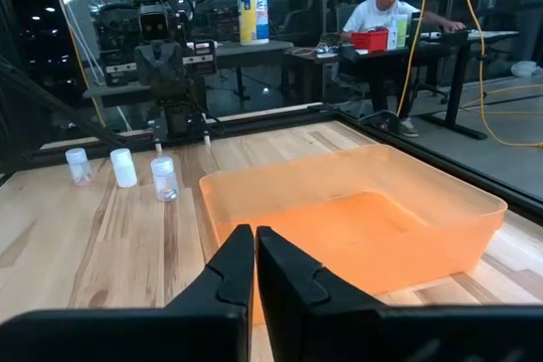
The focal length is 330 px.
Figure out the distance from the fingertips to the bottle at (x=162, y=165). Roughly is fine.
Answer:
About 39 centimetres.
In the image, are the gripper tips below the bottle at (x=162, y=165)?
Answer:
Yes.
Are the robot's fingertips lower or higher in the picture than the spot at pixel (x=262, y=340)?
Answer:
Higher.
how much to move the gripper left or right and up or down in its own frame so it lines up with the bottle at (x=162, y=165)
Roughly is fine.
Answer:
Left by 10 centimetres, down by 9 centimetres.
